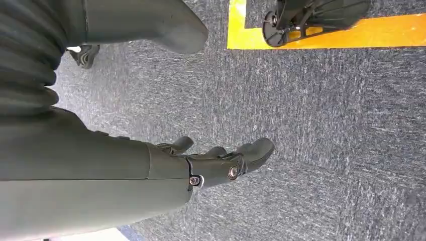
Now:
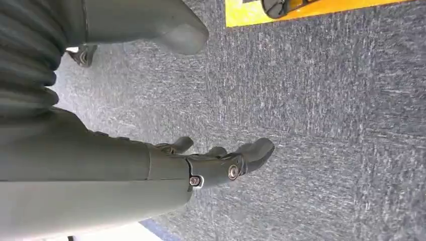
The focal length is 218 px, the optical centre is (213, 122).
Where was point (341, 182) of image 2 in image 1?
[325, 211]
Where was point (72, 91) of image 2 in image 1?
[68, 91]
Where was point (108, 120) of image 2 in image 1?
[101, 124]
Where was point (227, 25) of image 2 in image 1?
[228, 47]
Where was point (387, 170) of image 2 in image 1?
[369, 205]
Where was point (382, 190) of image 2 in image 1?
[363, 223]
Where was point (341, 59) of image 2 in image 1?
[333, 93]
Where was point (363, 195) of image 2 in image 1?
[346, 226]
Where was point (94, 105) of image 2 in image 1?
[89, 108]
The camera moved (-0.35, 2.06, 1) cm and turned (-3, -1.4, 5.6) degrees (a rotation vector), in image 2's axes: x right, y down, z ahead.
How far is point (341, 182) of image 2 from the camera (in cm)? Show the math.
Match in image 1: (325, 211)
Lens distortion: small
Corrected for the turn = (325, 211) rotated by (3, 1.4, -5.6) degrees = (337, 188)
Disparity in y = 188 - 182 = 6 px, too small to triangulate
Depth: about 59.0 cm
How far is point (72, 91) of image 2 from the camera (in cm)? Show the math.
Match in image 1: (68, 91)
Lens distortion: small
Corrected for the turn = (68, 91) rotated by (3, 1.4, -5.6) degrees = (72, 94)
Disparity in y = 94 - 91 = 3 px, too small to triangulate
Depth: about 163.1 cm
